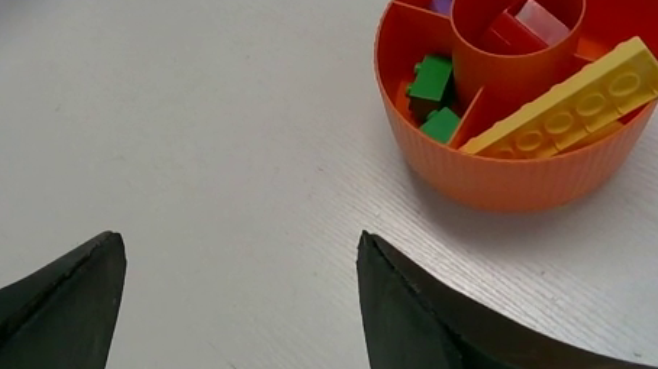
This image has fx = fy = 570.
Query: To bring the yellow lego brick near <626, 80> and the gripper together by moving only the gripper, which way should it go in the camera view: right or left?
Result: Right
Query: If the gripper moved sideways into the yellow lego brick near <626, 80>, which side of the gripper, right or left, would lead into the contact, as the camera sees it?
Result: Right
